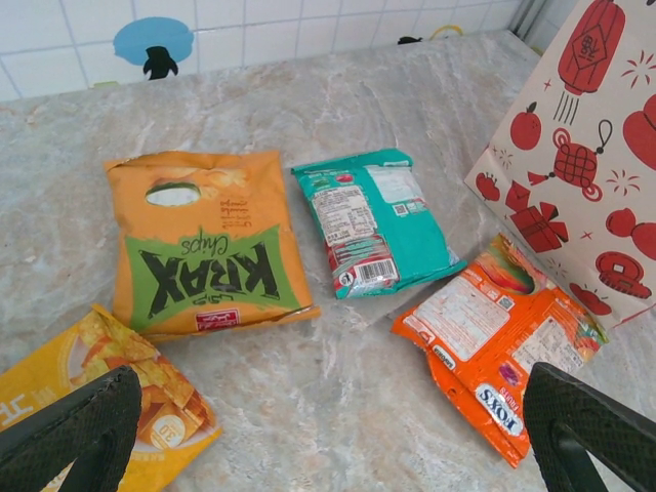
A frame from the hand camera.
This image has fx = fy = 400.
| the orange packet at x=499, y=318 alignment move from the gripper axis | 14.3 centimeters to the right, 13.4 centimeters down |
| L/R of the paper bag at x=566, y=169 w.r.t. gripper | right |
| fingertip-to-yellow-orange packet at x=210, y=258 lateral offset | 9.6 centimeters to the left |
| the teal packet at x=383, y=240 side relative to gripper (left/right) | right |
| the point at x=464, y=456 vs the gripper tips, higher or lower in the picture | lower |
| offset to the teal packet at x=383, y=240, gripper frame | 4.8 centimeters to the right, 8.6 centimeters down, 25.3 centimeters forward |
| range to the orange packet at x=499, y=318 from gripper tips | 28.2 centimeters |
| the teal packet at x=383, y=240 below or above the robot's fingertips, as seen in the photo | above |
